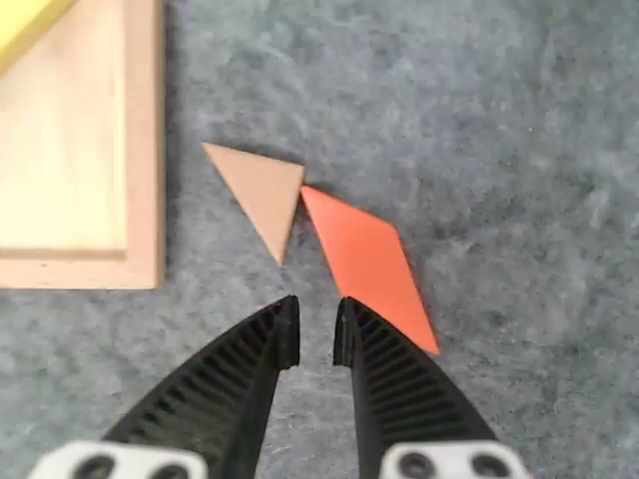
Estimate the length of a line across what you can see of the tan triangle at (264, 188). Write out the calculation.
Real size ≈ 2.4 cm
Edge pixels: (240, 204), (301, 165)
Apparent size = √((301 - 240)² + (204 - 165)²) = 72 px
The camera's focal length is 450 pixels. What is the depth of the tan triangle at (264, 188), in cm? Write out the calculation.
Depth = focal length × real size / apparent size = 450 × 2.4 / 72 = 15.0 cm
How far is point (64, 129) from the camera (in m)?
0.153
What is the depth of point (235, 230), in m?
0.161
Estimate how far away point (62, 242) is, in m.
0.157
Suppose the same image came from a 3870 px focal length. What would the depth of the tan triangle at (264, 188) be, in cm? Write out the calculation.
Depth = focal length × real size / apparent size = 3870 × 2.4 / 72 = 129.0 cm
